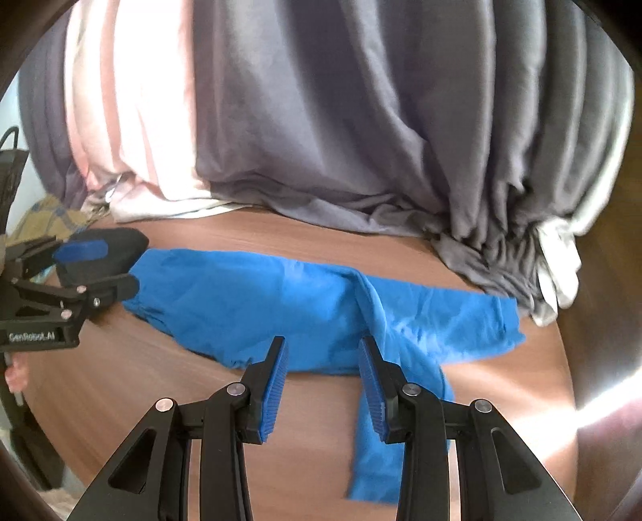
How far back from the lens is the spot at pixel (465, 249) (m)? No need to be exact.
Roughly 0.40 m
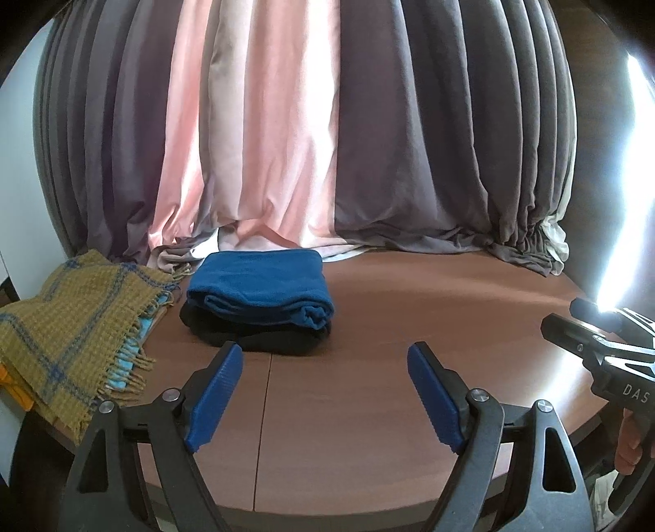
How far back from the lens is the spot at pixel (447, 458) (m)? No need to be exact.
Roughly 0.23 m
